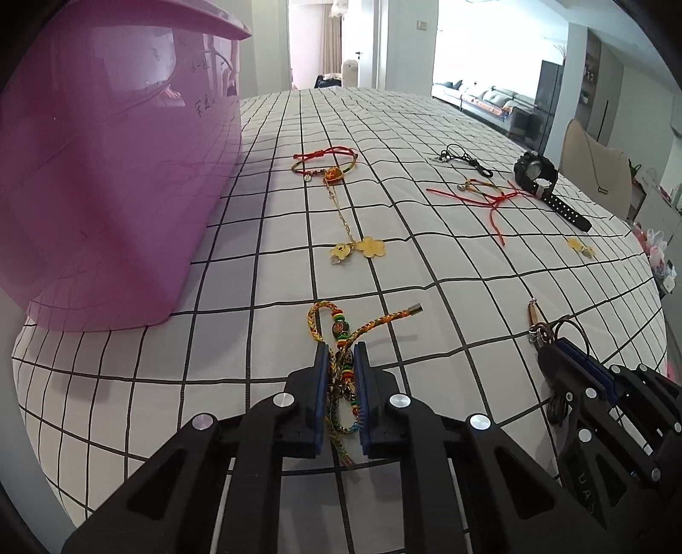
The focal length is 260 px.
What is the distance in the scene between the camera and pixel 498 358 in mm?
124

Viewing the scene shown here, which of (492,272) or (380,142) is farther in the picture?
(380,142)

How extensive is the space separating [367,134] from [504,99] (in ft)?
18.175

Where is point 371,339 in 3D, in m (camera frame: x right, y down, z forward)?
(0.016, 0.028, 0.135)

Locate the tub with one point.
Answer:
[107,179]

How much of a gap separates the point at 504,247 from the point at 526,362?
106mm

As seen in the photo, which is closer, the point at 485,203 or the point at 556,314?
the point at 556,314

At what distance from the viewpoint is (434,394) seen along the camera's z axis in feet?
0.371

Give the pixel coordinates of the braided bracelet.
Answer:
[337, 337]

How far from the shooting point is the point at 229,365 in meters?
0.123

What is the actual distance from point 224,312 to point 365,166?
0.219 m

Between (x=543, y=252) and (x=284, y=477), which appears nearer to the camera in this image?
(x=284, y=477)

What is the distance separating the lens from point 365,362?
0.330 feet

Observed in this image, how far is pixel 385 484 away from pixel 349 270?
125 mm

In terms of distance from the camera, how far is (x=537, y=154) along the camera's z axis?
0.244 m

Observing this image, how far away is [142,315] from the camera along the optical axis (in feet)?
0.406

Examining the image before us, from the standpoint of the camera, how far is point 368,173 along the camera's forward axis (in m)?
0.261

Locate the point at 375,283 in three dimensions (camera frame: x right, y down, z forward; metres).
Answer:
(0.021, -0.001, 0.160)

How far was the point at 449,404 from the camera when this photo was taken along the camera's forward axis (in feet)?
0.358
